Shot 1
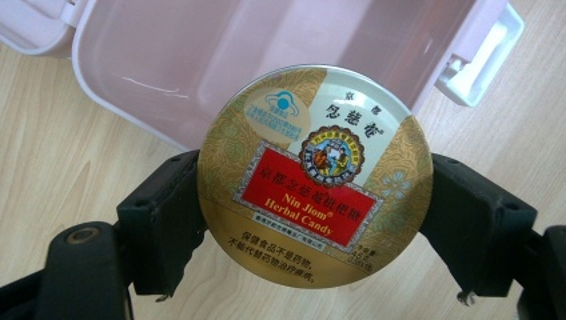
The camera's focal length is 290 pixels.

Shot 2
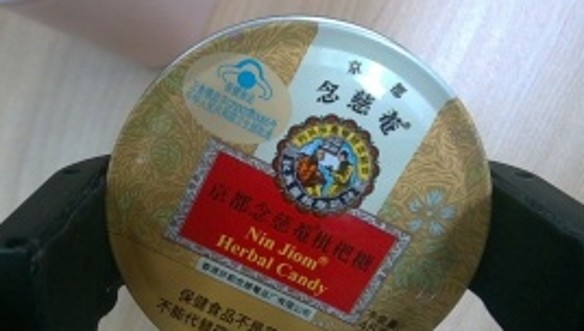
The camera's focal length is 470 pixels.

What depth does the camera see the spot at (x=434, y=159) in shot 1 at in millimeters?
It's 89 millimetres away.

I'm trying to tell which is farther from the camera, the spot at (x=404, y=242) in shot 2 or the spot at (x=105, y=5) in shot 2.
The spot at (x=105, y=5) in shot 2 is farther.

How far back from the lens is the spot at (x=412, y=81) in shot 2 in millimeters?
I'd estimate 81 millimetres.

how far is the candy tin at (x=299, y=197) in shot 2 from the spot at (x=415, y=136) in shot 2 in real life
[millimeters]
Looks like 22 millimetres.

